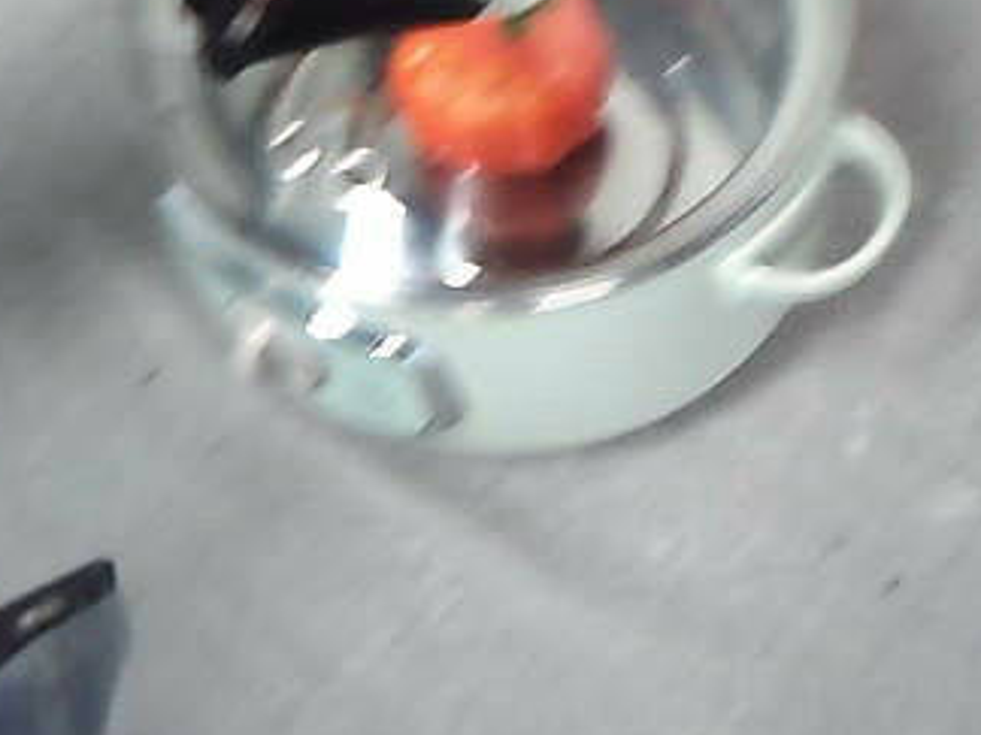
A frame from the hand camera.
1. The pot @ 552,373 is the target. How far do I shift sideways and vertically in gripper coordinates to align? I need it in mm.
Move 17 mm left and 101 mm down.
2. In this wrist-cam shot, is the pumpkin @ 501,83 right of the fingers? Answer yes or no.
No.
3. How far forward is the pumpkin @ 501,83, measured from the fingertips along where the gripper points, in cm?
Roughly 36.5 cm.
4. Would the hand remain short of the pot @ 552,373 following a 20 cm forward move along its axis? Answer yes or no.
Yes.
